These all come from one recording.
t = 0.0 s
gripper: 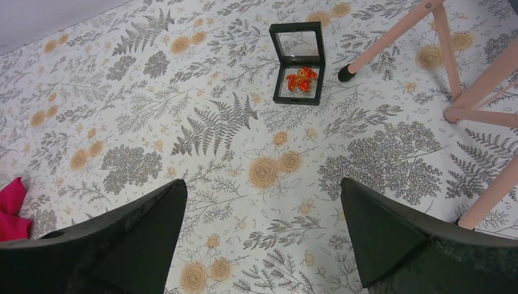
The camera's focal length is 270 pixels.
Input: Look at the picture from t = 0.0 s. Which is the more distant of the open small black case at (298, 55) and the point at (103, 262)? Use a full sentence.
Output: Ranking the open small black case at (298, 55) and the point at (103, 262) by depth, the farther comes out as the open small black case at (298, 55).
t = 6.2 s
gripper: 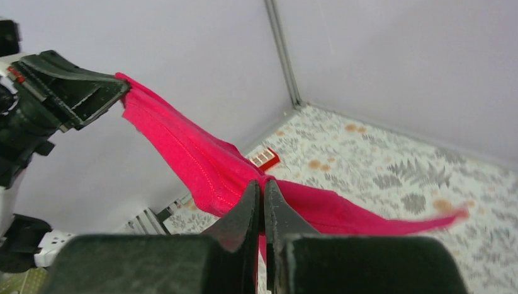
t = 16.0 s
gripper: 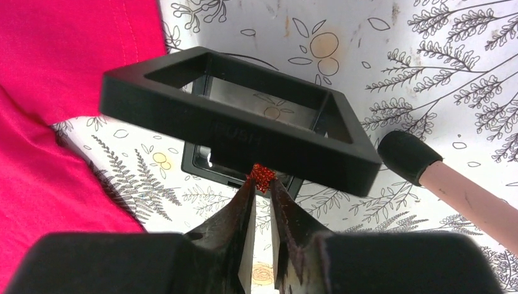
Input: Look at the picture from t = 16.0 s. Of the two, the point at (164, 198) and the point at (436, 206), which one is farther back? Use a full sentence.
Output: Of the pair the point at (164, 198) and the point at (436, 206), the one farther out is the point at (164, 198).
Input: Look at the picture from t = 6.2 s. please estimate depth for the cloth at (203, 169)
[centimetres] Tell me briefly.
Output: The depth at the cloth at (203, 169) is 19.4 centimetres.
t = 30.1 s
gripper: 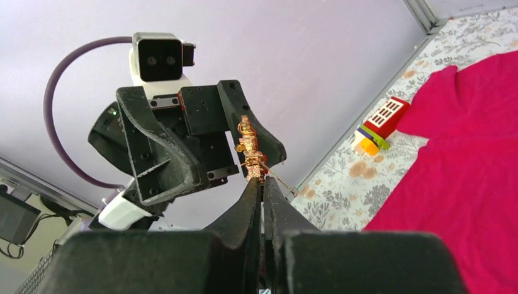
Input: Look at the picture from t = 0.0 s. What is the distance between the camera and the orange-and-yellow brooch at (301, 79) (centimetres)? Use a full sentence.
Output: Along the camera's viewing axis, the orange-and-yellow brooch at (301, 79) is 39.9 centimetres out.
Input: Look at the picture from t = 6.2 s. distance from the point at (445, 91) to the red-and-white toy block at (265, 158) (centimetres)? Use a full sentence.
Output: The Euclidean distance from the point at (445, 91) to the red-and-white toy block at (265, 158) measures 53.5 centimetres.
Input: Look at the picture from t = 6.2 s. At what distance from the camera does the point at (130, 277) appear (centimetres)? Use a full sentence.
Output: The photo places the point at (130, 277) at a depth of 3.1 centimetres.
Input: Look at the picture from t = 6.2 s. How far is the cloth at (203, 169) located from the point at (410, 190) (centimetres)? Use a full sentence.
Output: The straight-line distance between the cloth at (203, 169) and the point at (410, 190) is 66.5 centimetres.
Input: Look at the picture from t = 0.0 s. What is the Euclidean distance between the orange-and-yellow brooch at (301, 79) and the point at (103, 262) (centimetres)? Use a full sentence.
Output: In the real scene, the orange-and-yellow brooch at (301, 79) and the point at (103, 262) are separated by 36.5 centimetres, point to point.
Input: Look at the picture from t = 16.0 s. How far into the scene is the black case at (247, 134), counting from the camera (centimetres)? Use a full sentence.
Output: Along the camera's viewing axis, the black case at (247, 134) is 6.4 centimetres out.
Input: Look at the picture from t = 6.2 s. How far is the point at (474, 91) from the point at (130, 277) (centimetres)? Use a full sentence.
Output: From the point at (474, 91) to the point at (130, 277) it is 80.2 centimetres.
